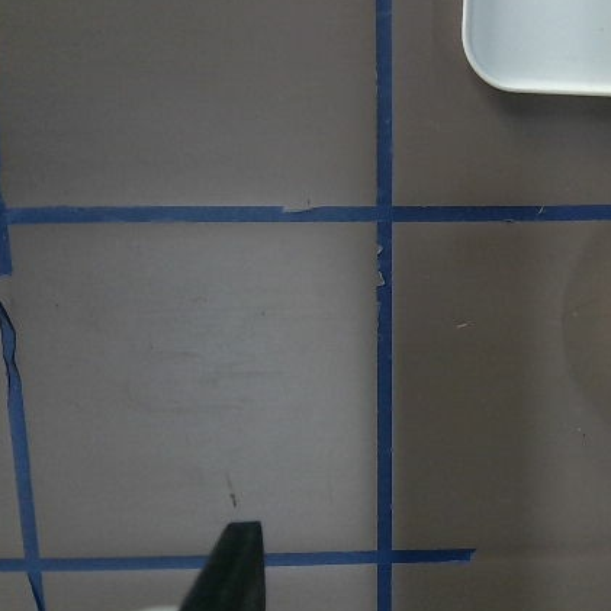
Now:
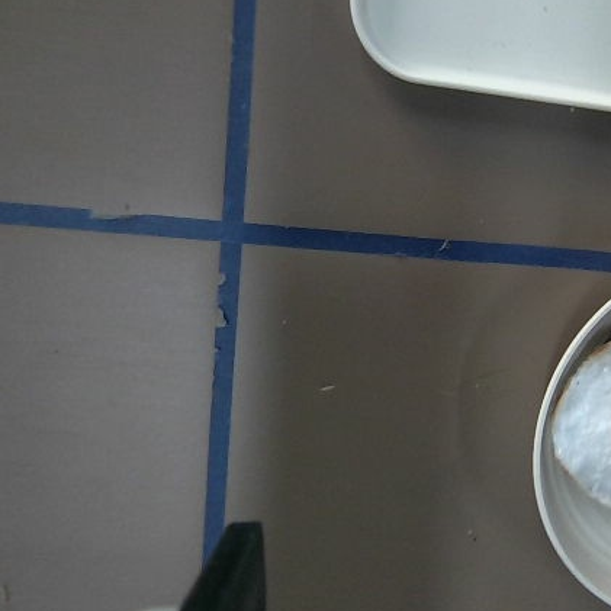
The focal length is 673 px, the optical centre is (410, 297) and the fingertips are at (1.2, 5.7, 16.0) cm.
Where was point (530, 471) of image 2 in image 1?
out of view
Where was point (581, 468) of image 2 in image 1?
out of view
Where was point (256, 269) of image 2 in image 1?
[403, 240]
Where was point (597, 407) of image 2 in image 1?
out of view
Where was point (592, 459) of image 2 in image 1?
out of view
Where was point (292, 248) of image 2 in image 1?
[429, 222]
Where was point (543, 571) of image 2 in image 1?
out of view
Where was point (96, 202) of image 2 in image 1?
[286, 200]
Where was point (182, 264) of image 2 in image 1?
[349, 241]
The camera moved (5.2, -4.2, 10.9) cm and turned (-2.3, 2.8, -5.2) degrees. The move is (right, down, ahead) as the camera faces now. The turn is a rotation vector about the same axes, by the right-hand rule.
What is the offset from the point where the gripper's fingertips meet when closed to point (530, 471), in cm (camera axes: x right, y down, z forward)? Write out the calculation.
Same point in image 1: out of view, so can't triangulate
Depth by eye ≈ 35.3 cm
Right of the camera = (x - centre x) × depth / focal length = (530 - 410) × 35.3 / 673 = 6.3 cm
Down from the camera = (y - centre y) × depth / focal length = (471 - 297) × 35.3 / 673 = 9.1 cm
From the fingertips = (right, down, depth) - fingertips = (6.3, 9.1, 35.3) - (1.2, 5.7, 16.0) = (5.1, 3.4, 19.3) cm
Between the fingers? no
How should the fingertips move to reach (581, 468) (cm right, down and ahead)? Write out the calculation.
Same point in image 1: out of view, so can't triangulate
Depth by eye ≈ 32.6 cm
Right of the camera = (x - centre x) × depth / focal length = (581 - 410) × 32.6 / 673 = 8.3 cm
Down from the camera = (y - centre y) × depth / focal length = (468 - 297) × 32.6 / 673 = 8.3 cm
From the fingertips = (right, down, depth) - fingertips = (8.3, 8.3, 32.6) - (1.2, 5.7, 16.0) = (7.1, 2.6, 16.6) cm
Between the fingers? no
